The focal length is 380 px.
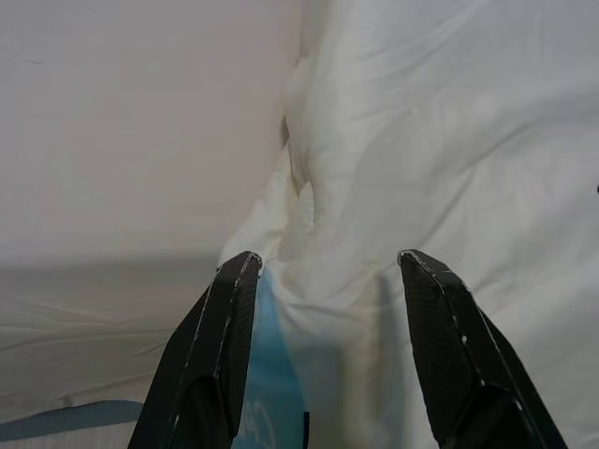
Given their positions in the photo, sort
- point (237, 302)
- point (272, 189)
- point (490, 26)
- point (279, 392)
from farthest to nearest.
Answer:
point (490, 26)
point (272, 189)
point (279, 392)
point (237, 302)

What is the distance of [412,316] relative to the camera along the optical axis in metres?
0.100

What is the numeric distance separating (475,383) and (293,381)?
0.196 ft

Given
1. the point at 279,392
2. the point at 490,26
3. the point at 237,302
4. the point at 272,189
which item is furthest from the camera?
the point at 490,26

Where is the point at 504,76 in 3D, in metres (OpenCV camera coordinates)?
(0.082, -0.062, 0.157)

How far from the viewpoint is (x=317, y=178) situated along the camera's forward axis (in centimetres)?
12.7

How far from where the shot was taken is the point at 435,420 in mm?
82

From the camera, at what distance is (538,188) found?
14.4 centimetres

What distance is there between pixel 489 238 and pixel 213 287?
0.101 meters

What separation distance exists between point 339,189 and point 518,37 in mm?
113

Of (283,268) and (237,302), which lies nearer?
(237,302)

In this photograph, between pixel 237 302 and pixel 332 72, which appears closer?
pixel 237 302

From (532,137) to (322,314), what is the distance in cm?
11.1

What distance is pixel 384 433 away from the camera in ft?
0.380

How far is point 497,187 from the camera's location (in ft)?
0.469

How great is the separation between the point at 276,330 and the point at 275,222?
0.118ft

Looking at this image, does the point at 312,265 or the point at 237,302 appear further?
the point at 312,265

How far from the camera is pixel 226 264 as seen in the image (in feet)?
0.319

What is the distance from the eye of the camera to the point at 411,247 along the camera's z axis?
0.427 feet

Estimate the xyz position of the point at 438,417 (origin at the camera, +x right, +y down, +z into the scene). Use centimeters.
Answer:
(2.8, 4.1, 8.1)

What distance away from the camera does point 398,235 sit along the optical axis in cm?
12.8

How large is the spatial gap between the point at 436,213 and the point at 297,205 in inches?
1.95

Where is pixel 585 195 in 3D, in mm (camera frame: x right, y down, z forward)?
(108, -11, 147)
